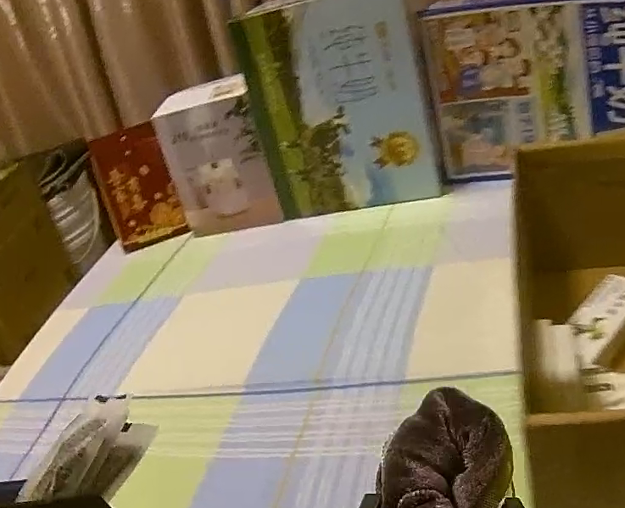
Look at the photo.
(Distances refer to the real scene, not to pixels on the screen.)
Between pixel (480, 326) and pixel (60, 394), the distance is 43.6 centimetres.
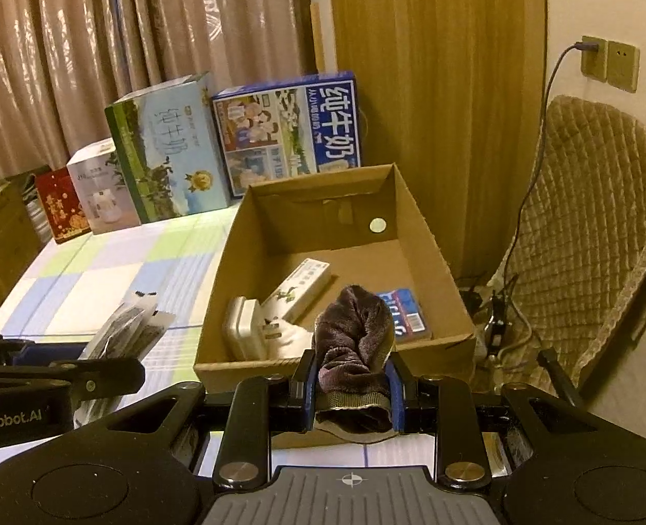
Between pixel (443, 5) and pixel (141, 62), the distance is 126.5 centimetres.
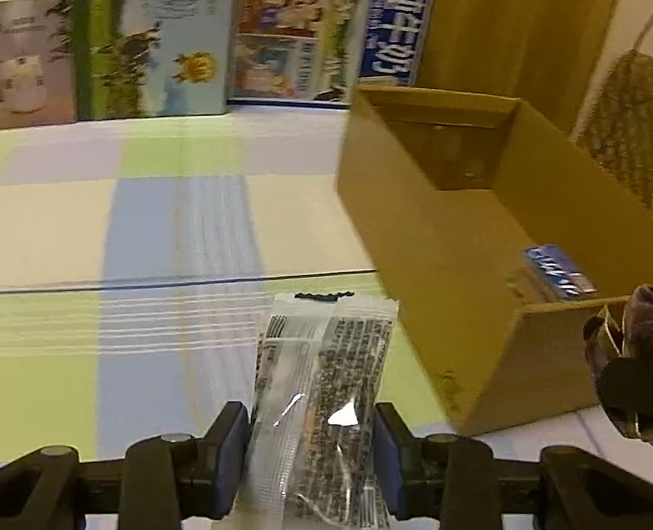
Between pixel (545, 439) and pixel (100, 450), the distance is 32.5 centimetres.
